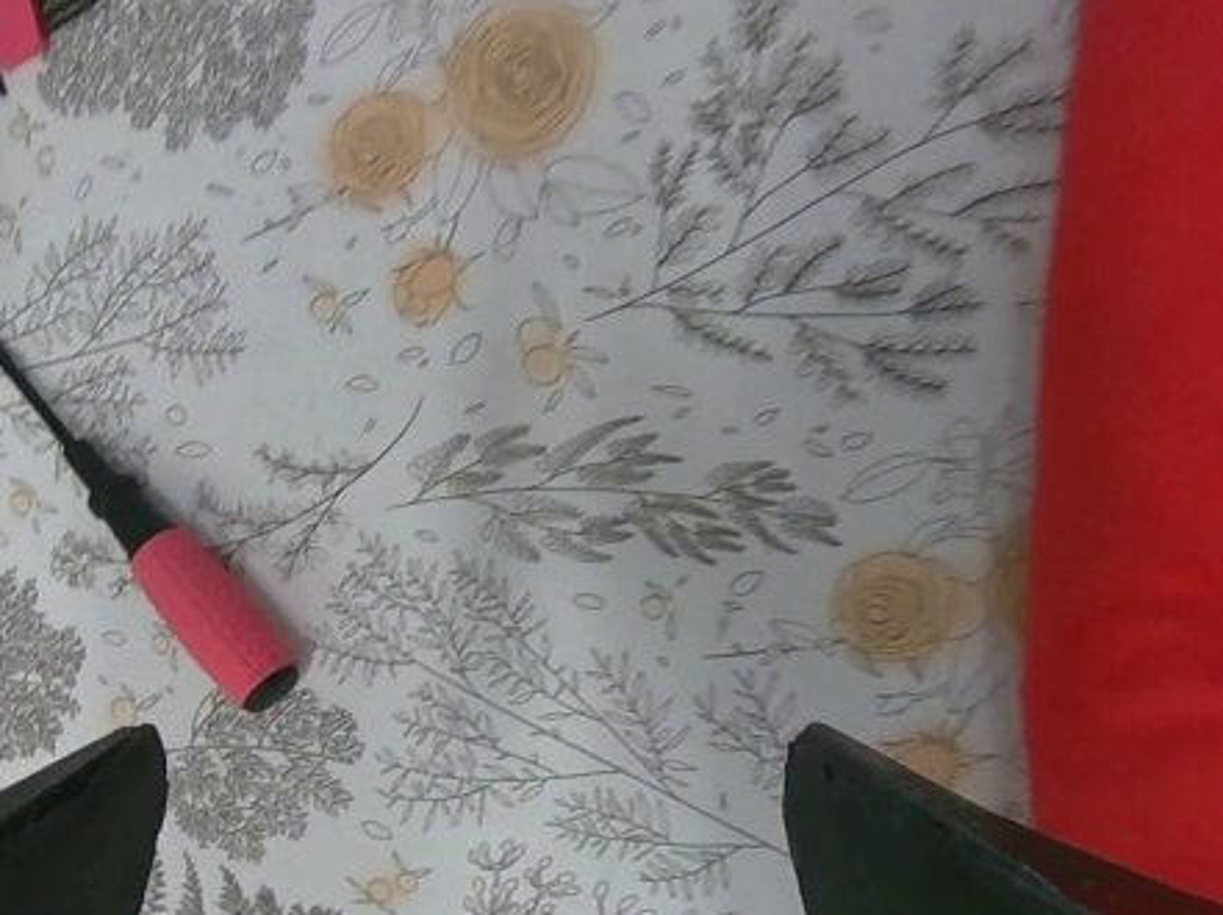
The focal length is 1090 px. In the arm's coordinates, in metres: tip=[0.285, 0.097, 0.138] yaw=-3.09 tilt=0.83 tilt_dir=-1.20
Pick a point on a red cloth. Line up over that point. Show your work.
Red cloth: at (1191, 608)
Going straight down, the gripper lands at: (652, 633)
Gap right in the image ≈ 0.114 m
Gap up in the image ≈ 0.011 m
Image right, in the arm's axes = (cos(yaw), sin(yaw)) = (cos(-3.09), sin(-3.09)) = (-0.999, -0.052)
Image up, in the arm's axes = (-sin(yaw), cos(yaw)) = (0.052, -0.999)
Move = gap right × image right + gap up × image up = 0.114 × (-0.999, -0.052) + 0.011 × (0.052, -0.999) = (-0.113, -0.017) m
New position = tip + move = (0.285, 0.097) + (-0.113, -0.017) = (0.172, 0.080) m
Length of the move = √((-0.113)² + (-0.017)²) = 0.114 m
Lined up to begin with (within 0.02 m)? 0.114 ≥ 0.02, so no
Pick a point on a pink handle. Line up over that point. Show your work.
Pink handle: at (203, 603)
Going straight down, the gripper lands at: (652, 633)
Gap right in the image ≈ -0.117 m
Gap up in the image ≈ 0.006 m
Image right, in the arm's axes = (cos(yaw), sin(yaw)) = (cos(-3.09), sin(-3.09)) = (-0.999, -0.052)
Image up, in the arm's axes = (-sin(yaw), cos(yaw)) = (0.052, -0.999)
Move = gap right × image right + gap up × image up = -0.117 × (-0.999, -0.052) + 0.006 × (0.052, -0.999) = (0.117, 0.000) m
New position = tip + move = (0.285, 0.097) + (0.117, 0.000) = (0.402, 0.097) m
Length of the move = √(0.117² + 0.000²) = 0.117 m
Lined up to begin with (within 0.02 m)? 0.117 ≥ 0.02, so no
